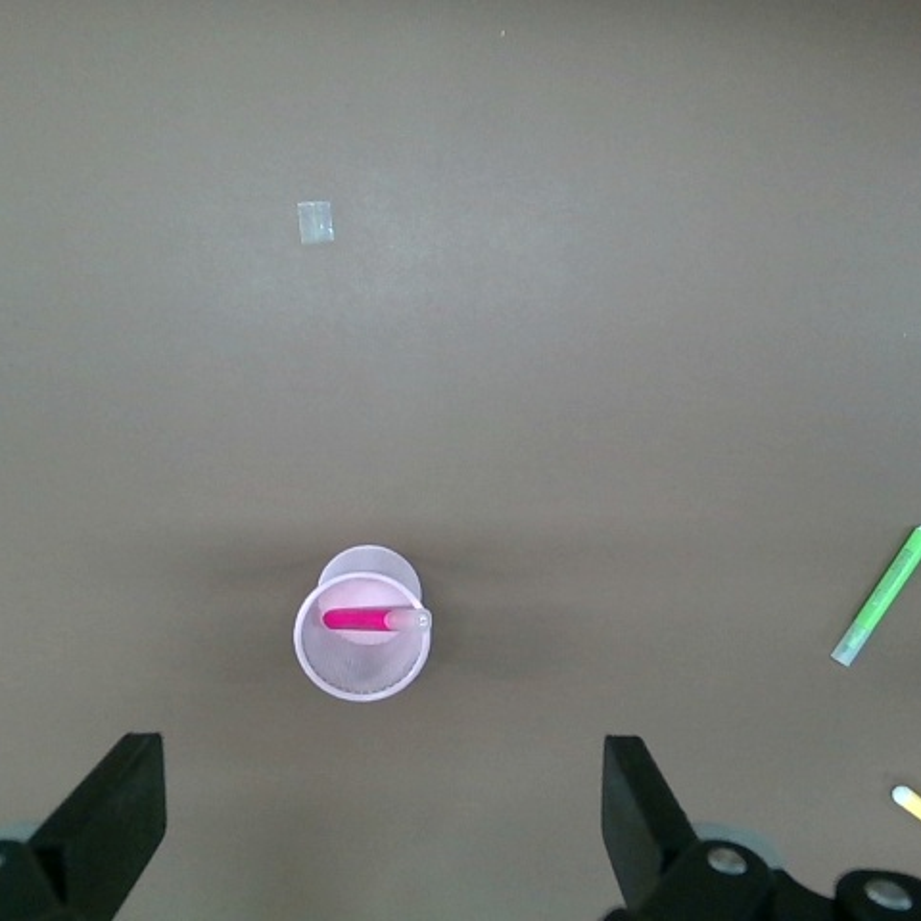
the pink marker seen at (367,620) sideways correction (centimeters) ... 3.8 left
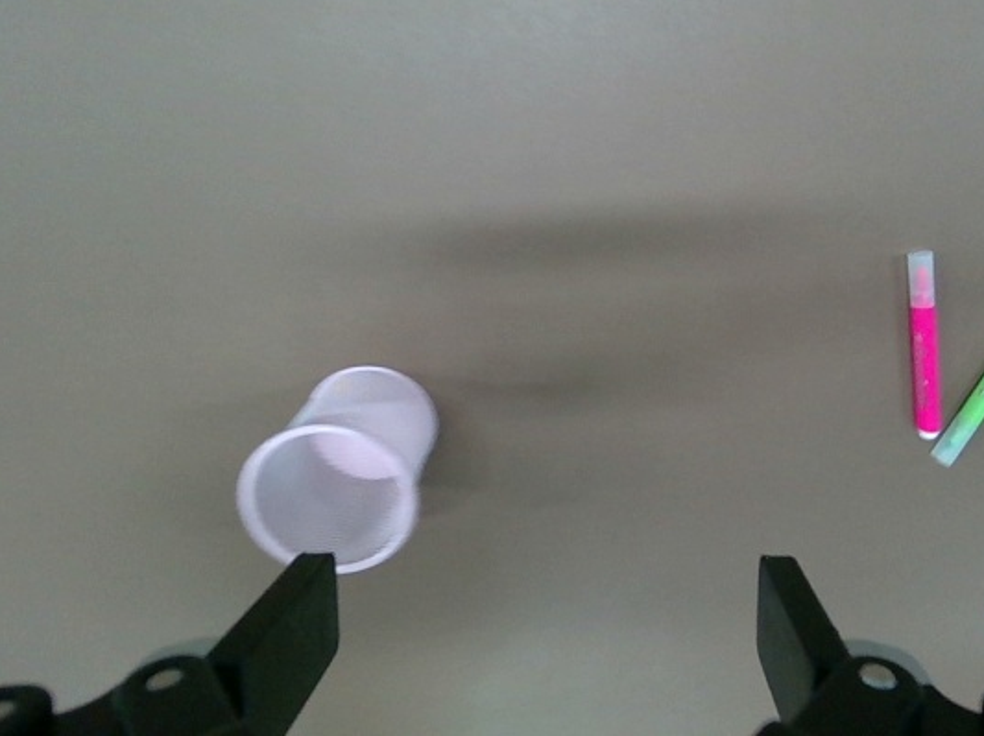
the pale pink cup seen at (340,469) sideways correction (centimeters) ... 15.6 left
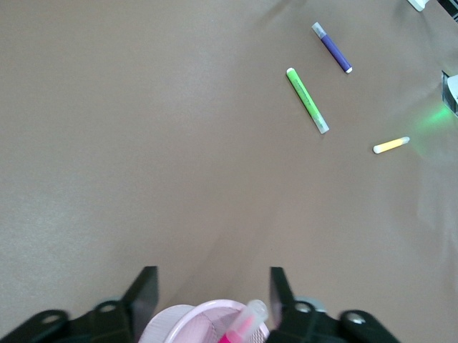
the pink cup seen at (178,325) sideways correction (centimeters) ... 2.4 left
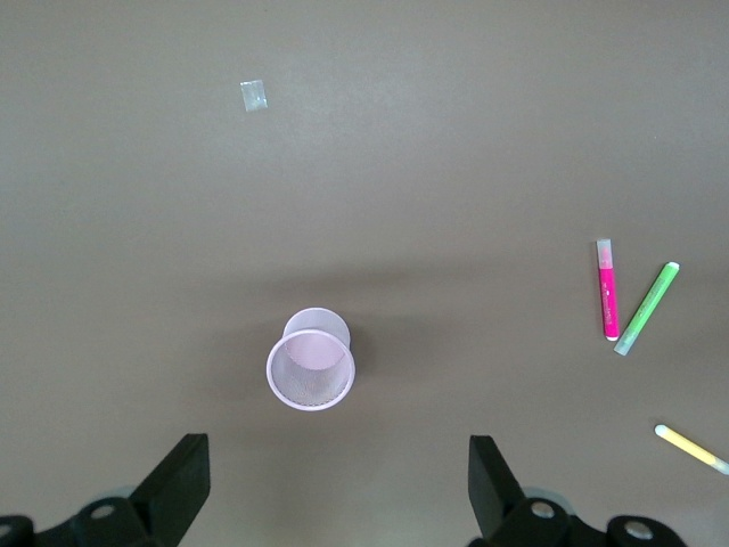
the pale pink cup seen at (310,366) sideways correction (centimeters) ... 6.0 left
